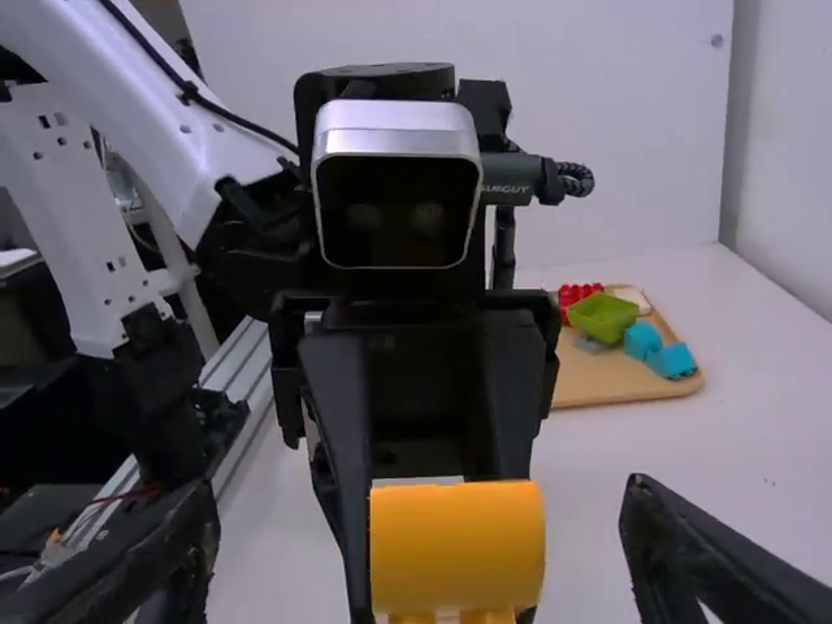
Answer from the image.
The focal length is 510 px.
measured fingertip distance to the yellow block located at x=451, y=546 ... 1.0 centimetres
